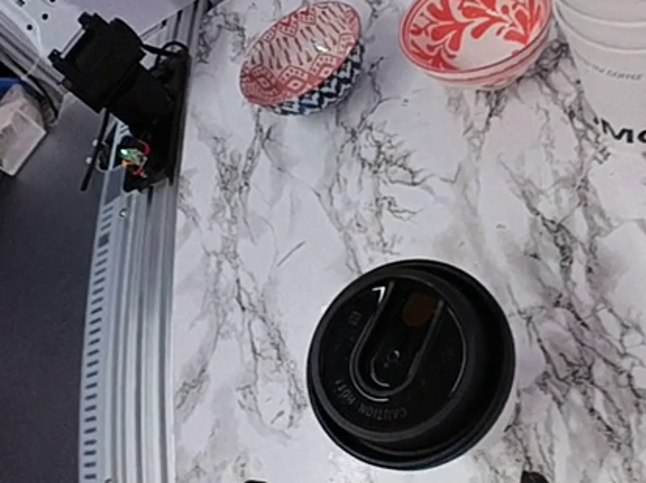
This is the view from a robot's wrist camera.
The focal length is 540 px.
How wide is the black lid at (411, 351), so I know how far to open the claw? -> 8.1 centimeters
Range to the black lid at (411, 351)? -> 20.6 centimeters
